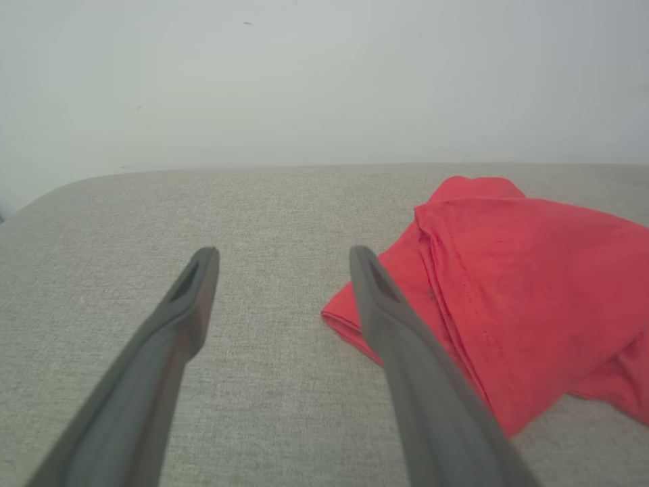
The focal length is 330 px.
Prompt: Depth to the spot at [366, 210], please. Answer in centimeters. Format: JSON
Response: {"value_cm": 33.0}

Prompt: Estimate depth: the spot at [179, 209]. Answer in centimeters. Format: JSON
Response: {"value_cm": 34.0}

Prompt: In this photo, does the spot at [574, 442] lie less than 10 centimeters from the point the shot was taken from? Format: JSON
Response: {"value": false}

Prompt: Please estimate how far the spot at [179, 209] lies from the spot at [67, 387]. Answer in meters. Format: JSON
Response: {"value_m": 0.200}

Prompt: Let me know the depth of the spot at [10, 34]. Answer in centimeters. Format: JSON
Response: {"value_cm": 47.4}

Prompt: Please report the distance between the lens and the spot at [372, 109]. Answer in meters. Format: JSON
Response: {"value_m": 0.568}

